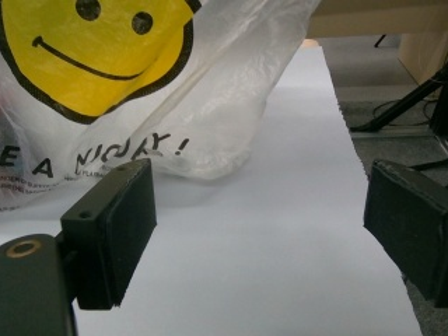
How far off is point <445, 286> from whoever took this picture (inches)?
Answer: 2.7in
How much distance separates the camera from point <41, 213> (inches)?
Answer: 8.5in
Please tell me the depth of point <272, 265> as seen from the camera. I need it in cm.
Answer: 15.0cm
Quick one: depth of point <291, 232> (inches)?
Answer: 6.4in
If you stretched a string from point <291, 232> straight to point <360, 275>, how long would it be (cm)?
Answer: 4.0cm
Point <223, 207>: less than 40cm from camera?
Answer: yes
